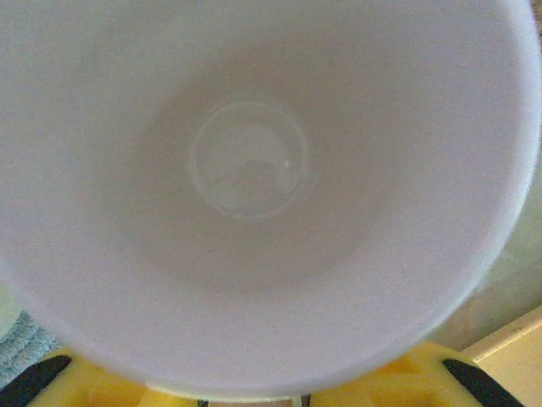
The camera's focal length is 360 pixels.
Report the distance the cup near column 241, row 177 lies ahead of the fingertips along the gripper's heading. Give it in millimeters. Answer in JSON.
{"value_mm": 62}

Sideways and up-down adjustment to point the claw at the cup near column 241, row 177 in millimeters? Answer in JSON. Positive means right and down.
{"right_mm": -6, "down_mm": -3}

